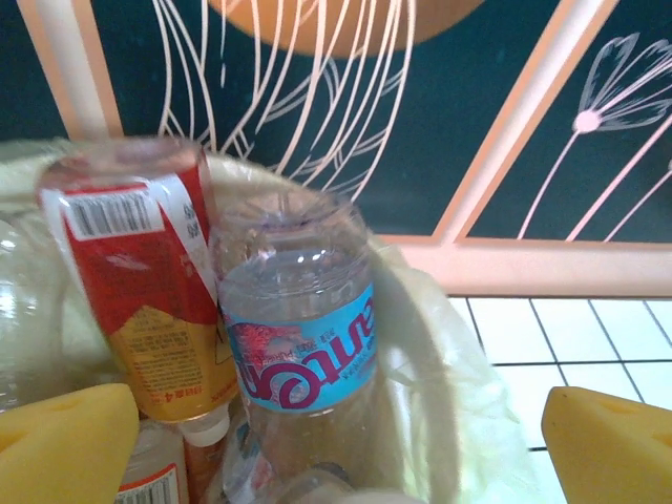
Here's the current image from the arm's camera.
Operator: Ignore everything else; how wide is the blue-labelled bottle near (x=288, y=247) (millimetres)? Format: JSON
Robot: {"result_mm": 64}
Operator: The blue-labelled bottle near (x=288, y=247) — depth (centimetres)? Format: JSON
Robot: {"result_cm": 17.0}
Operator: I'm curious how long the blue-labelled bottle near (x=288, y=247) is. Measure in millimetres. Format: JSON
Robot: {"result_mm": 133}
